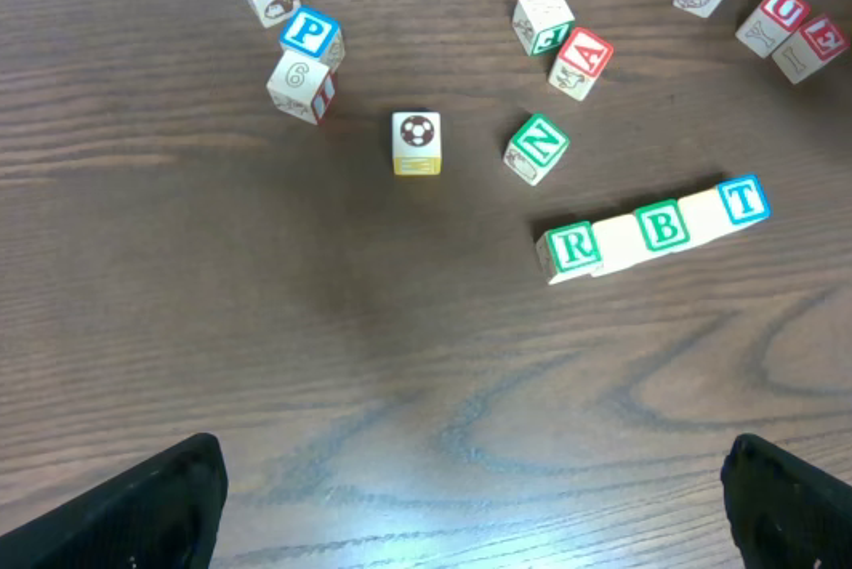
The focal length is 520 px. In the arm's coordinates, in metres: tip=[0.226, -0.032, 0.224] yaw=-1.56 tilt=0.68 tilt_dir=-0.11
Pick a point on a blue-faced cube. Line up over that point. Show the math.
Blue-faced cube: at (311, 37)
Spot straight below the gripper: (429, 418)
Offset right in the picture ≈ -0.082 m
Offset up in the picture ≈ 0.234 m
Picture right, in the arm's axes = (cos(yaw), sin(yaw)) = (cos(-1.56), sin(-1.56)) = (0.011, -1.000)
Picture up, in the arm's axes = (-sin(yaw), cos(yaw)) = (1.000, 0.011)
Move = offset right × picture right + offset up × picture up = -0.082 × (0.011, -1.000) + 0.234 × (1.000, 0.011) = (0.233, 0.085) m
New position = tip + move = (0.226, -0.032) + (0.233, 0.085) = (0.459, 0.053) m
Distance to move = √(0.233² + 0.085²) = 0.248 m
Lined up already (within 0.02 m)? 0.248 ≥ 0.02, so no
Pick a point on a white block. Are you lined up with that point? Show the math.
White block: at (815, 42)
Spot straight below the gripper: (429, 418)
Offset right in the picture ≈ 0.266 m
Offset up in the picture ≈ 0.261 m
Picture right, in the arm's axes = (cos(yaw), sin(yaw)) = (cos(-1.56), sin(-1.56)) = (0.011, -1.000)
Picture up, in the arm's axes = (-sin(yaw), cos(yaw)) = (1.000, 0.011)
Move = offset right × picture right + offset up × picture up = 0.266 × (0.011, -1.000) + 0.261 × (1.000, 0.011) = (0.264, -0.263) m
New position = tip + move = (0.226, -0.032) + (0.264, -0.263) = (0.490, -0.295) m
Distance to move = √(0.264² + (-0.263)²) = 0.373 m
Lined up (within 0.02 m)? 0.373 ≥ 0.02, so no
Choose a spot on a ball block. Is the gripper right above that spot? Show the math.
Ball block: at (542, 16)
Spot straight below the gripper: (429, 418)
Offset right in the picture ≈ 0.067 m
Offset up in the picture ≈ 0.262 m
Picture right, in the arm's axes = (cos(yaw), sin(yaw)) = (cos(-1.56), sin(-1.56)) = (0.011, -1.000)
Picture up, in the arm's axes = (-sin(yaw), cos(yaw)) = (1.000, 0.011)
Move = offset right × picture right + offset up × picture up = 0.067 × (0.011, -1.000) + 0.262 × (1.000, 0.011) = (0.263, -0.064) m
New position = tip + move = (0.226, -0.032) + (0.263, -0.064) = (0.489, -0.096) m
Distance to move = √(0.263² + (-0.064)²) = 0.271 m
Lined up (within 0.02 m)? 0.271 ≥ 0.02, so no
